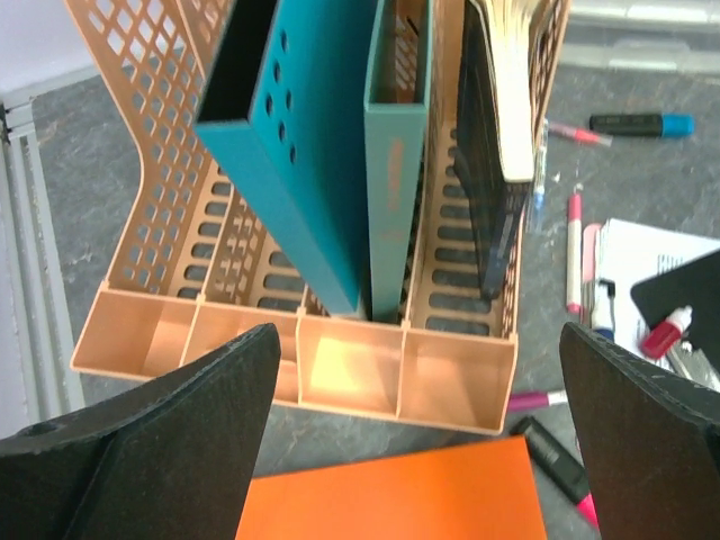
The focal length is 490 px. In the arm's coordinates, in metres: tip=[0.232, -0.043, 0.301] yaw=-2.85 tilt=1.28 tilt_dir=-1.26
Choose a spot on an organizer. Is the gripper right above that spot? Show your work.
Organizer: at (442, 385)
Where the gripper would land: (440, 423)
Gap right in the picture ≈ 0.002 m
Gap up in the picture ≈ 0.032 m
Picture right, in the arm's axes = (cos(yaw), sin(yaw)) = (cos(-2.85), sin(-2.85)) = (-0.958, -0.287)
Picture up, in the arm's axes = (-sin(yaw), cos(yaw)) = (0.287, -0.958)
Move = gap right × picture right + gap up × picture up = 0.002 × (-0.958, -0.287) + 0.032 × (0.287, -0.958) = (0.007, -0.031) m
Target = tip + move = (0.232, -0.043) + (0.007, -0.031) = (0.239, -0.074) m
Length of the move = √(0.007² + (-0.031)²) = 0.032 m
Lined up (within 0.02 m)? 0.032 ≥ 0.02, so no
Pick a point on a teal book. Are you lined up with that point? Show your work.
Teal book: at (392, 113)
Where the gripper would land: (440, 423)
Gap right in the picture ≈ -0.008 m
Gap up in the picture ≈ 0.071 m
Picture right, in the arm's axes = (cos(yaw), sin(yaw)) = (cos(-2.85), sin(-2.85)) = (-0.958, -0.287)
Picture up, in the arm's axes = (-sin(yaw), cos(yaw)) = (0.287, -0.958)
Move = gap right × picture right + gap up × picture up = -0.008 × (-0.958, -0.287) + 0.071 × (0.287, -0.958) = (0.028, -0.066) m
Target = tip + move = (0.232, -0.043) + (0.028, -0.066) = (0.260, -0.109) m
Length of the move = √(0.028² + (-0.066)²) = 0.072 m
Lined up (within 0.02 m)? 0.072 ≥ 0.02, so no
